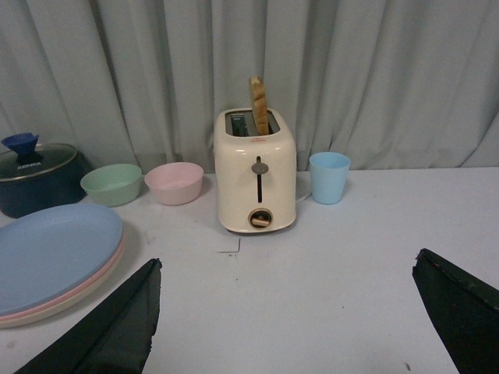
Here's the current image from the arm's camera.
The width of the cream toaster at (255, 165) is 13 cm.
From the look of it, the cream toaster at (255, 165) is 44 cm from the camera.
The distance from the camera to the blue plate at (56, 247) is 50 cm.
The longest side of the cream toaster at (255, 165) is approximately 20 cm.
